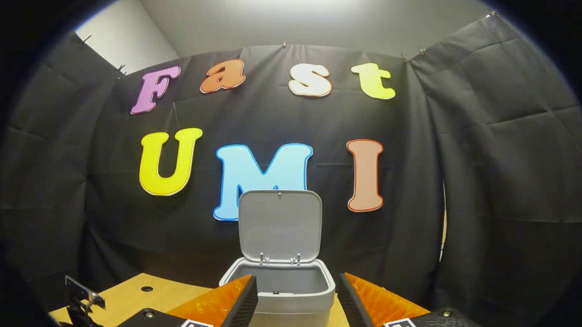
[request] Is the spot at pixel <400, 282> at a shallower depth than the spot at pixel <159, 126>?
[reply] Yes.
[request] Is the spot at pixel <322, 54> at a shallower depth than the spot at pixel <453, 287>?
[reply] No.
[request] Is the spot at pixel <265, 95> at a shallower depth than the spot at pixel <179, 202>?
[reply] No.
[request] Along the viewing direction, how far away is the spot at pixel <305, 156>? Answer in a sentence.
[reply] Its depth is about 68.3 centimeters.
